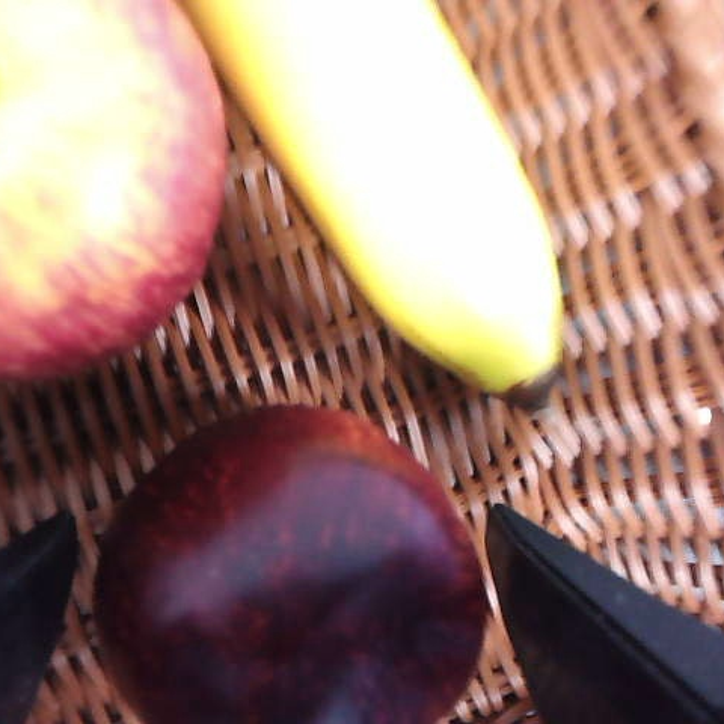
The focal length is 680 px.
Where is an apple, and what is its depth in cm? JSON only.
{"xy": [288, 579], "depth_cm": 9.1}
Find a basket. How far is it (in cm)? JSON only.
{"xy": [623, 98], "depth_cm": 12.0}
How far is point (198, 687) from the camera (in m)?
0.091
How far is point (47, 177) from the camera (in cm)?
8.3
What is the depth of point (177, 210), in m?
0.095
